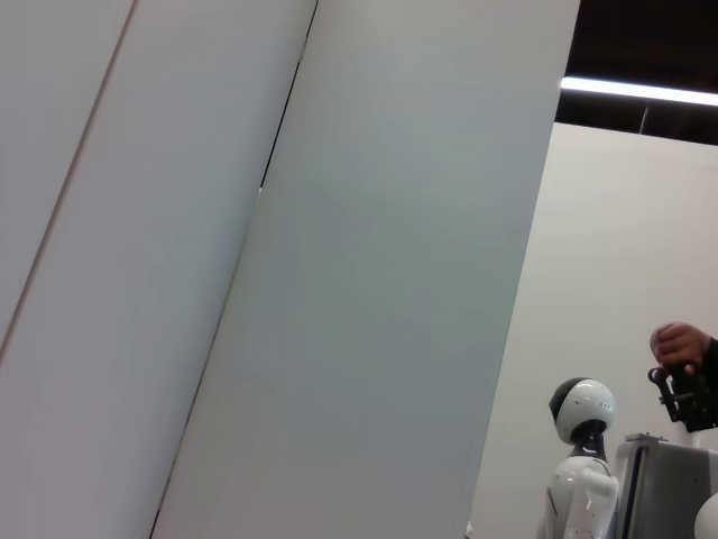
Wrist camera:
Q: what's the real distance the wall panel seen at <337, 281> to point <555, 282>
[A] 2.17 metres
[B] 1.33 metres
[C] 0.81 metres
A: A
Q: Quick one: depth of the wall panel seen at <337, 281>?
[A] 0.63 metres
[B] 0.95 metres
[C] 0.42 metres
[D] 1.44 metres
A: B
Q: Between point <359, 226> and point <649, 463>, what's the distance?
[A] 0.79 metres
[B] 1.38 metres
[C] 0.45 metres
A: B
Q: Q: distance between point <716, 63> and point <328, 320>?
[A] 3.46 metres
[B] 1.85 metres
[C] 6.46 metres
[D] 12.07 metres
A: A
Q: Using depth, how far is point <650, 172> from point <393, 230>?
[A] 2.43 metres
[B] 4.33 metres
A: A
